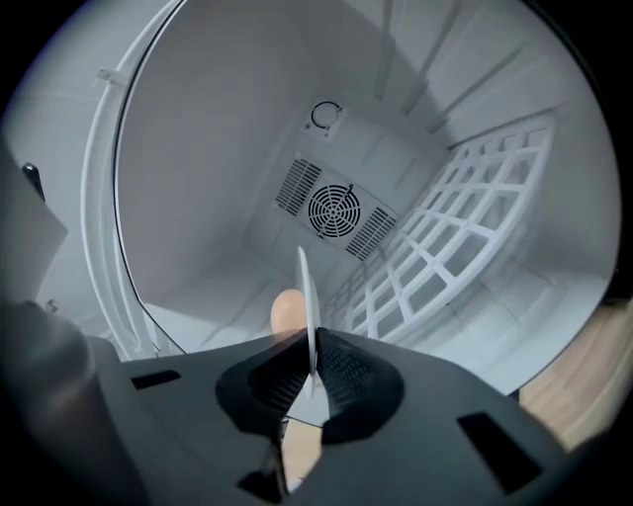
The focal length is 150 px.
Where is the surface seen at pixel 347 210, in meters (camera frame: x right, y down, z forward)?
(0.048, -0.068, 0.216)

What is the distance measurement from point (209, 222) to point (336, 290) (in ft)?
0.802

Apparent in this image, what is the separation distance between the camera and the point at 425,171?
6.78 inches

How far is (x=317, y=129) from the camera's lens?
0.609 feet

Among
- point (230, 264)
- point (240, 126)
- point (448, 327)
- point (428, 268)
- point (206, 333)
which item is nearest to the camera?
point (428, 268)

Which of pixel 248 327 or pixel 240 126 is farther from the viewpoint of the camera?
pixel 248 327

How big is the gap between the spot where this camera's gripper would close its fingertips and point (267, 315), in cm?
14.4

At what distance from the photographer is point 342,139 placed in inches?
7.29

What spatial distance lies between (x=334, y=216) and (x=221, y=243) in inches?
7.73

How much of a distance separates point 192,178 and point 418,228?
0.243 m

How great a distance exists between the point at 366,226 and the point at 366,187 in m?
0.061

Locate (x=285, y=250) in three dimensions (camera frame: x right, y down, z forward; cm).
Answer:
(-5.7, -0.9, 27.6)

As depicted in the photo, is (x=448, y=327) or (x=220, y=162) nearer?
(x=220, y=162)

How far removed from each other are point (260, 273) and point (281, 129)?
0.253m

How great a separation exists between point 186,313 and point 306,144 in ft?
0.971

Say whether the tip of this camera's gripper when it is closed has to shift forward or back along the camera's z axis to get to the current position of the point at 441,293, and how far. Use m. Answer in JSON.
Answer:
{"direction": "back", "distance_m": 0.039}

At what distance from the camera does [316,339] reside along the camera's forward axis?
99mm

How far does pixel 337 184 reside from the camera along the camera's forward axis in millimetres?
210

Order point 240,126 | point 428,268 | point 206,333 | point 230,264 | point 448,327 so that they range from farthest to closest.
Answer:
point 230,264
point 448,327
point 206,333
point 240,126
point 428,268

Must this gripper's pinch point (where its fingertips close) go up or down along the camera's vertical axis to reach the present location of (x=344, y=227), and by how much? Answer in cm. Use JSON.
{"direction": "up", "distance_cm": 9.6}

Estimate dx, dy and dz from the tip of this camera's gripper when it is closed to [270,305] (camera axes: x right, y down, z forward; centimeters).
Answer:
(-7.0, 3.3, 13.5)

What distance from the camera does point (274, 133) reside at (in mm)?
182

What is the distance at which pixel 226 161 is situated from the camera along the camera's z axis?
0.149m

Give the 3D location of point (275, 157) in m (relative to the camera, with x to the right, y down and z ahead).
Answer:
(-0.065, -0.158, 0.212)

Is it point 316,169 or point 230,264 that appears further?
point 230,264

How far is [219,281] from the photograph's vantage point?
21.8 centimetres

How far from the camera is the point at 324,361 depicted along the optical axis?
9.1 centimetres
